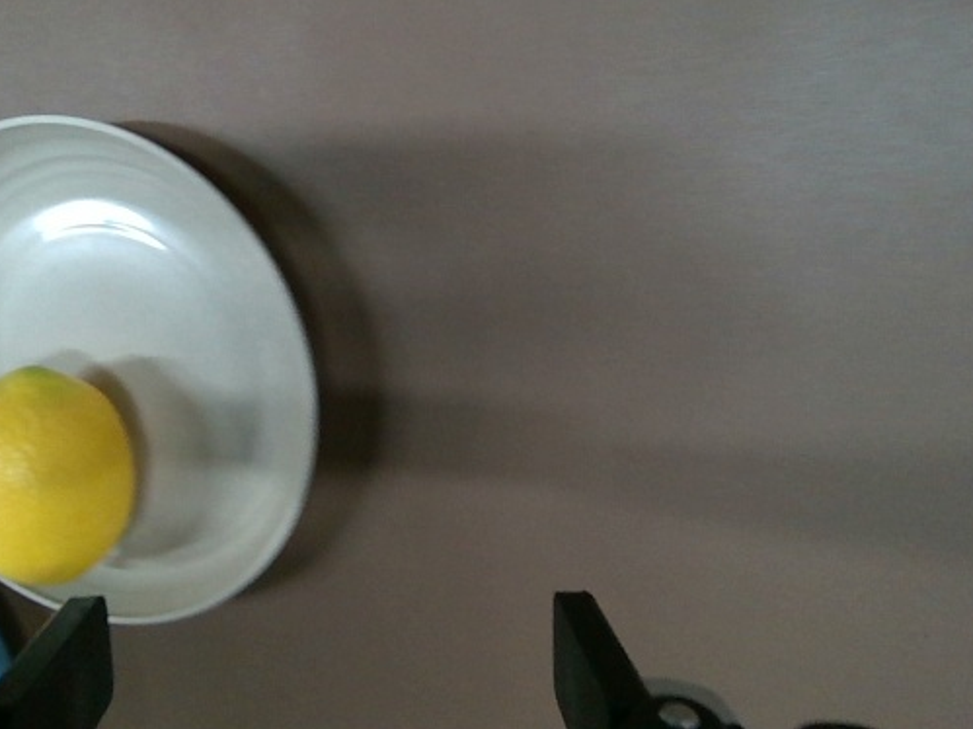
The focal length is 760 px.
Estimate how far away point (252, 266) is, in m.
0.265
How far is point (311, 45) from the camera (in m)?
0.252
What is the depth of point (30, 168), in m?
0.281
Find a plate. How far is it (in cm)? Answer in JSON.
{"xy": [51, 242], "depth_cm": 29.5}
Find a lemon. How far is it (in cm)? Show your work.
Position in the image: (38, 466)
Edge pixels: (38, 367), (38, 583)
Span in the image = 583 - 367 = 216 px
Real span ≈ 7.9 cm
Depth = focal length · real span / span in the image = 760 · 7.9 / 216 = 27.8 cm
